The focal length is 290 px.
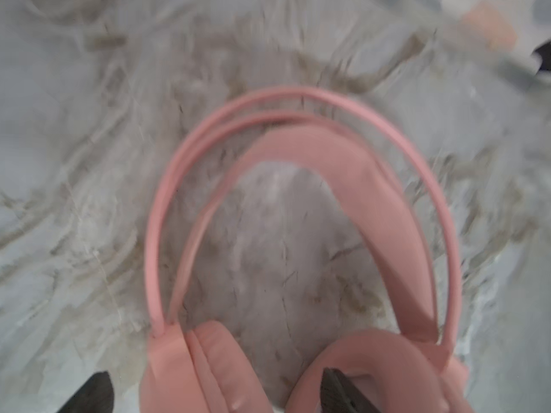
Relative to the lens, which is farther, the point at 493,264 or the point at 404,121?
the point at 493,264

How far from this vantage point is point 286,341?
19.7 cm

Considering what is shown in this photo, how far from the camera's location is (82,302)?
0.147 metres

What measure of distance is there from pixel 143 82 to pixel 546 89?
1.088 feet

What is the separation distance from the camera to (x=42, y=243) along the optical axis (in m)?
0.140

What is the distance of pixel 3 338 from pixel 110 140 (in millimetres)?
121

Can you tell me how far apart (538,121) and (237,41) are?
253 millimetres

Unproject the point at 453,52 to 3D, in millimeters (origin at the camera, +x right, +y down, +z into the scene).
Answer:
(126, -105, 251)

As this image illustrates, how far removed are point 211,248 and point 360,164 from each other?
0.318 ft

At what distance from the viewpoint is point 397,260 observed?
7.06 inches

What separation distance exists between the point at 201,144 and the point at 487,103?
225mm

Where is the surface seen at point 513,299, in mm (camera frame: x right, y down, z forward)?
(189, 73, 276)

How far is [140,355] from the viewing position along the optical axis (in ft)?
0.523

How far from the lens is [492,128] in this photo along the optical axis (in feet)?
0.870

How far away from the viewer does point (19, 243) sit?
0.135 metres

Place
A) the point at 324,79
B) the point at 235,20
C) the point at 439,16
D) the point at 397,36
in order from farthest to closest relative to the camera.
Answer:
1. the point at 439,16
2. the point at 397,36
3. the point at 324,79
4. the point at 235,20

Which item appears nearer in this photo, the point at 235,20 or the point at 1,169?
the point at 1,169

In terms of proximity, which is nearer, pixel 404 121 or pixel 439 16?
pixel 404 121

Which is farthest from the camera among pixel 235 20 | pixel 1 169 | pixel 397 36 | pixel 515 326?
pixel 515 326

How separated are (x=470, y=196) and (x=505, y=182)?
35 millimetres

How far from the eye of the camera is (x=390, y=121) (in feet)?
0.751

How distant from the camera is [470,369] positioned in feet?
0.852

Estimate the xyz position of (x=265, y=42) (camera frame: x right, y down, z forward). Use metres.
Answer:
(-0.009, -0.097, 0.192)
